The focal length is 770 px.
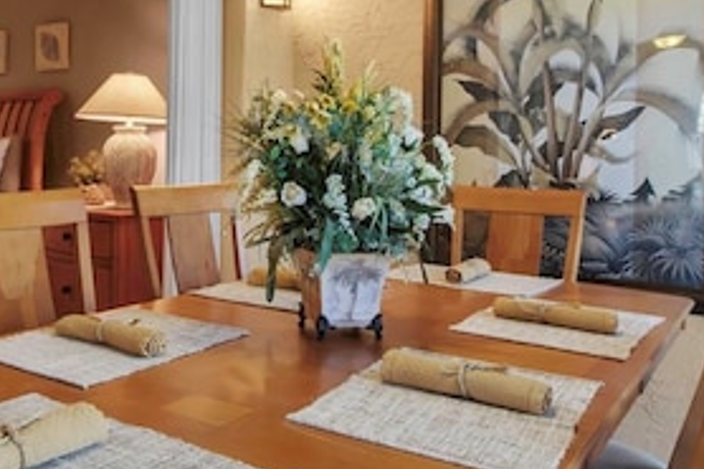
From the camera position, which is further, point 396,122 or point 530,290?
point 530,290

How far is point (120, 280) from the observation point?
3542 mm

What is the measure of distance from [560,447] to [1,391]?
802mm

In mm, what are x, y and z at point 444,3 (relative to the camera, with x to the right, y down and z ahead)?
(393, -1020, 3420)

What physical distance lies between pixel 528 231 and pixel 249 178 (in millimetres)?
1374

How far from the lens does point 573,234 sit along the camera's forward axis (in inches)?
103

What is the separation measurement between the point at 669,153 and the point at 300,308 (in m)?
1.89

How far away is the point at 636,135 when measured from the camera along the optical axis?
3.11 meters

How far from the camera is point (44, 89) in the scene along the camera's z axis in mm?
4819

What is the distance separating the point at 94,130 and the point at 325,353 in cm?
356

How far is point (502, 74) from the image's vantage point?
3.32 meters

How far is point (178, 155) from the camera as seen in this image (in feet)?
11.3

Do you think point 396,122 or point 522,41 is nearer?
point 396,122

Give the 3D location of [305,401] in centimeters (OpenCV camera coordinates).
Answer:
(-8, 25, 120)

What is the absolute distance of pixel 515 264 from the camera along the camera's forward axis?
269cm

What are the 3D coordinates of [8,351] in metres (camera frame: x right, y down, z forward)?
(-0.62, 0.21, 1.35)

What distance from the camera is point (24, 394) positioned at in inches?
45.2

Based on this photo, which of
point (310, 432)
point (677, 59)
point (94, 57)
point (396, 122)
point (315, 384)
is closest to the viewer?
point (310, 432)

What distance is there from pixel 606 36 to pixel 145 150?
7.12 feet

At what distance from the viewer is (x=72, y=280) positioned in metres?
3.92

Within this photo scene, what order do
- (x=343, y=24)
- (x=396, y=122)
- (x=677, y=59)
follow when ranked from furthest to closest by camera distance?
(x=343, y=24) > (x=677, y=59) > (x=396, y=122)

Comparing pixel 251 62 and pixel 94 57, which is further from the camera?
pixel 94 57

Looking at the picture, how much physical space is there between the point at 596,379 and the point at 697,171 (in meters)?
1.87
